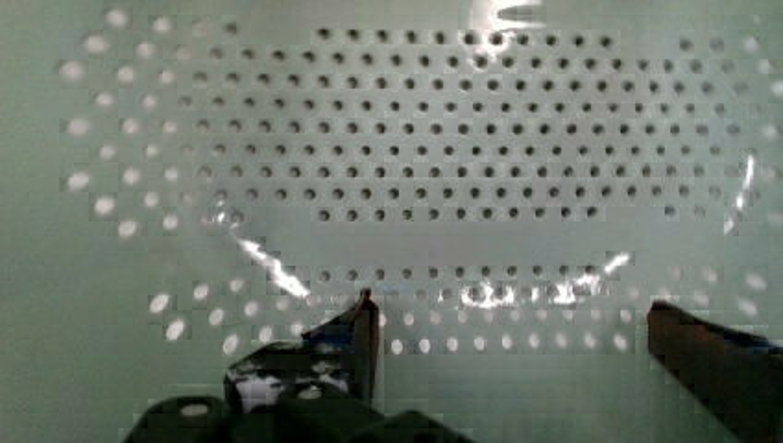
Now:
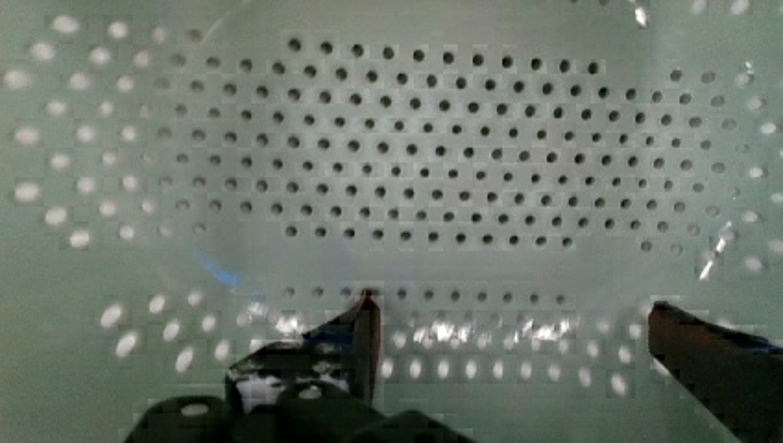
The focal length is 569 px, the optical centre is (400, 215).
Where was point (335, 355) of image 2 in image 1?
on the gripper
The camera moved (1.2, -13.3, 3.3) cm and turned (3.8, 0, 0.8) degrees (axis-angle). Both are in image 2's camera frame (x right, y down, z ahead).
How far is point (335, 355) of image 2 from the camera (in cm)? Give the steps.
Match in image 1: it moves with the camera, so can't triangulate
Depth by eye ≈ 12.0 cm
